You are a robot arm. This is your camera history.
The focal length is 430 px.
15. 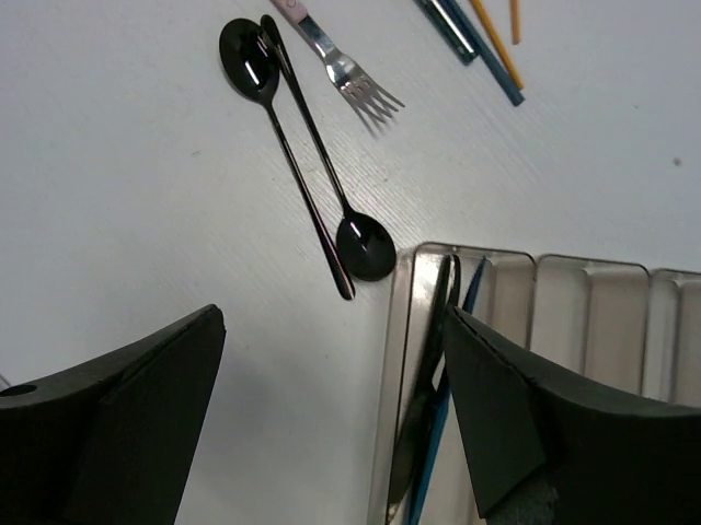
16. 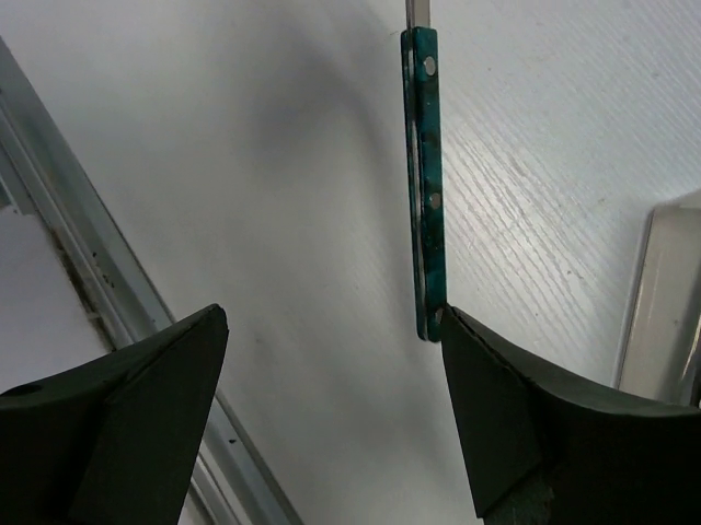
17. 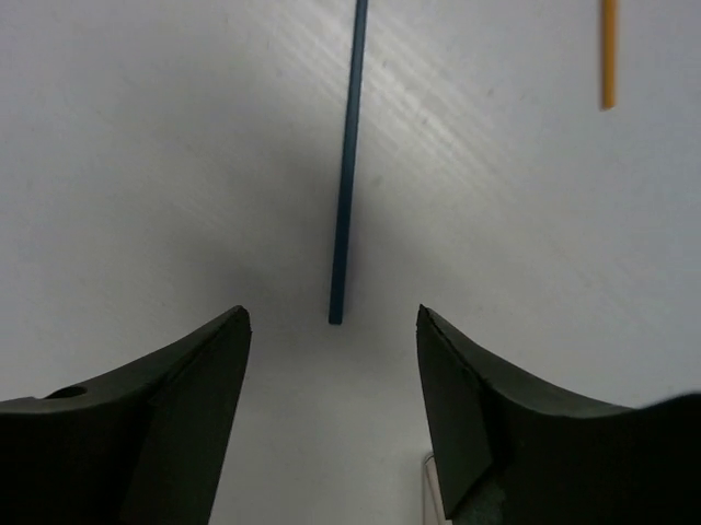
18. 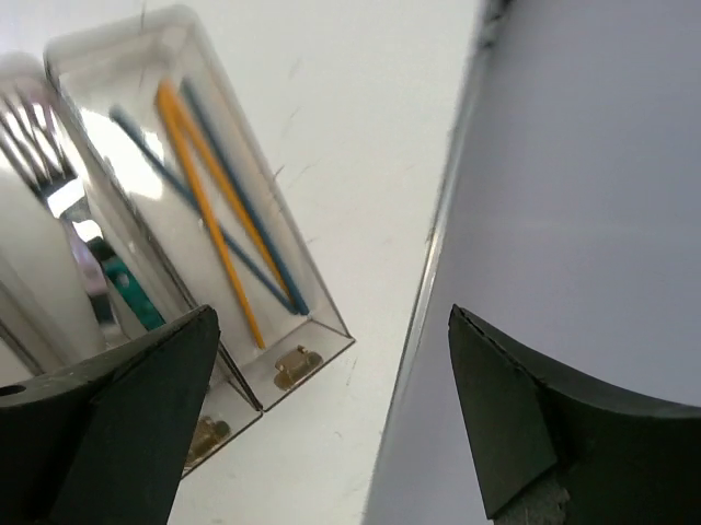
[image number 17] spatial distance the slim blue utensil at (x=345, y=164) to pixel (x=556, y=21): 11 centimetres
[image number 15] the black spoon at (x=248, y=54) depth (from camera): 29 centimetres
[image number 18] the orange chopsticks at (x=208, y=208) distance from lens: 31 centimetres
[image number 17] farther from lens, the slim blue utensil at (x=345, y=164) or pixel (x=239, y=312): the slim blue utensil at (x=345, y=164)
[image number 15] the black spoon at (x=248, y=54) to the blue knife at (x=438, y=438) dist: 31 centimetres
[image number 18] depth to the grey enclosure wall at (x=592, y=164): 36 centimetres
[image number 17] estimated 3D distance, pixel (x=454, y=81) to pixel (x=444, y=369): 13 centimetres
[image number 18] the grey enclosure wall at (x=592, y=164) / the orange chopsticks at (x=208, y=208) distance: 31 centimetres
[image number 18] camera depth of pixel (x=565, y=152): 38 centimetres
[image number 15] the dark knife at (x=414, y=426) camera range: 32 centimetres
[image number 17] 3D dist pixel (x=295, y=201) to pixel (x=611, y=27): 15 centimetres
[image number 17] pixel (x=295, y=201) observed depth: 20 centimetres
